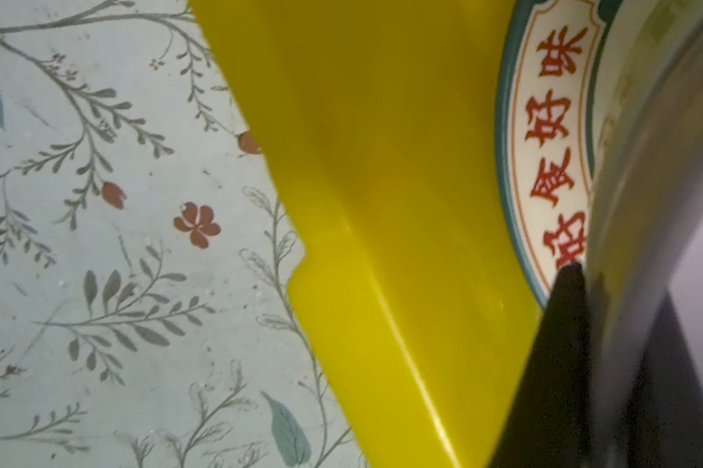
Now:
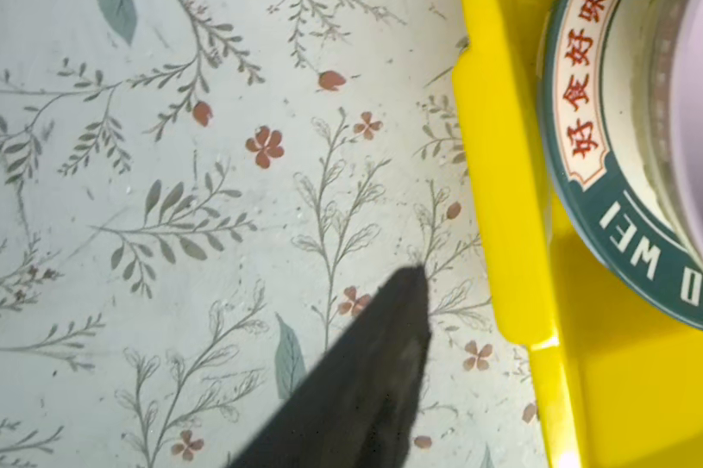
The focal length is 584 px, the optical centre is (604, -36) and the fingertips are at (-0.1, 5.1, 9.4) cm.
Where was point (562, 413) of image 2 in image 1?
out of view
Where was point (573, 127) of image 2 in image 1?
[552, 230]
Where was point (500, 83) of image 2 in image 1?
[361, 300]
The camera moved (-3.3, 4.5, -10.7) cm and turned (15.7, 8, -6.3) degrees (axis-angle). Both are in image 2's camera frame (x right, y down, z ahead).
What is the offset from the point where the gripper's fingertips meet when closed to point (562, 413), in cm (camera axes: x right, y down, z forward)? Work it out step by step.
In image 1: out of view, so can't triangulate
Depth by eye ≈ 18.8 cm
Right of the camera ≈ -1.3 cm
Down from the camera ≈ 13.6 cm
From the fingertips = (right, down, depth) - fingertips = (-1.3, 13.6, 18.8) - (-0.1, 5.1, 9.4) = (-1.2, 8.5, 9.4) cm
Between the fingers? no
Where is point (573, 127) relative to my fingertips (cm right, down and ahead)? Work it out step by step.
In image 1: (552, 230)
Lens distortion: small
Without the rotation = (552, 230) rotated by (-15.7, -8, 6.3) degrees = (403, 455)
Parallax in y = 455 - 127 = 328 px
Pixels from centre = 455 - (-36) = 491 px
Depth = (focal length · move down - pixels from centre · move ahead) / parallax = (584 · 4.5 - 491 · (-10.7)) / 328 = (2628 - (-5253.7)) / 328 = 7881.7 / 328 = 24.0 cm
Right of the camera ≈ -1.3 cm
Down from the camera ≈ 6.3 cm
From the fingertips = (right, down, depth) - fingertips = (-1.3, 6.3, 24.0) - (-0.1, 5.1, 9.4) = (-1.2, 1.2, 14.6) cm
Between the fingers? no
